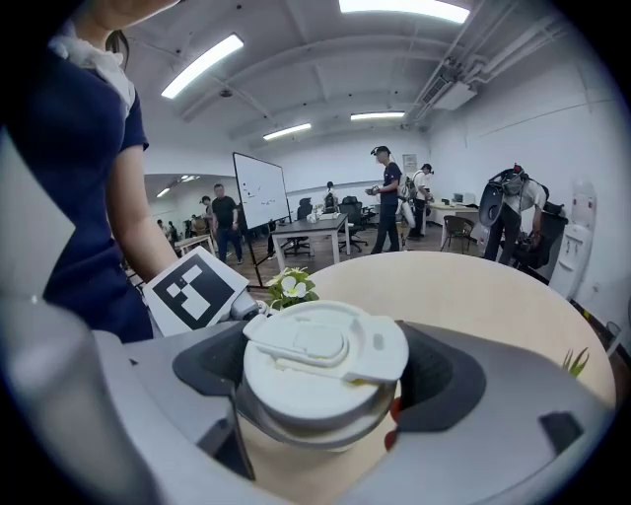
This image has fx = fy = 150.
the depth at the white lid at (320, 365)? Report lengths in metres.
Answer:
0.06
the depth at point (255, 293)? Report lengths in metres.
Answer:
1.76
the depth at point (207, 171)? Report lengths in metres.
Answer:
2.73
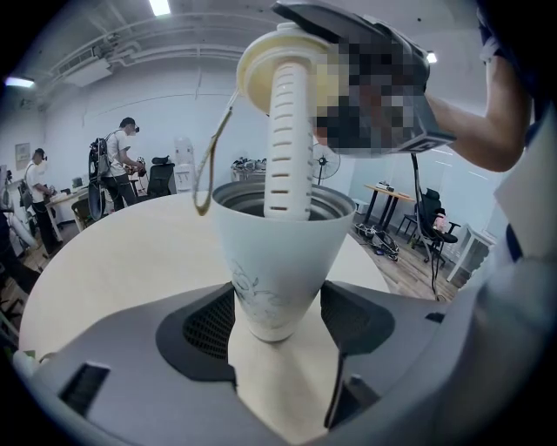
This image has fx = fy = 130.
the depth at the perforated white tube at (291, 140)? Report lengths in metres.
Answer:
0.05
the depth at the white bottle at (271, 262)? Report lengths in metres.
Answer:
0.05
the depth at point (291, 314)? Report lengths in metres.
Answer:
0.08
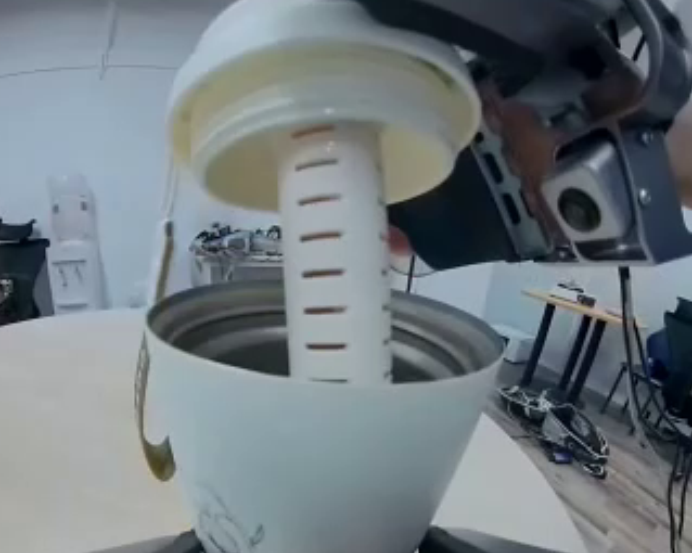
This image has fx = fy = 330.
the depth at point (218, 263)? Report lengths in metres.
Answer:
1.97
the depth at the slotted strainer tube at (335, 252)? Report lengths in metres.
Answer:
0.06
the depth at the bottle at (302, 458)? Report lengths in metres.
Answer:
0.04
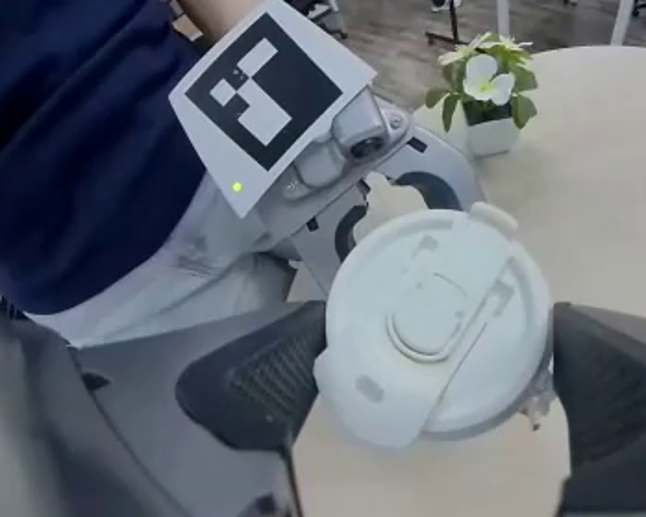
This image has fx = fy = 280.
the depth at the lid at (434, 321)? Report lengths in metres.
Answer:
0.09
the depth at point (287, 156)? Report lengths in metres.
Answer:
0.12
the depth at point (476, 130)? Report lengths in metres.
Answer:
0.24
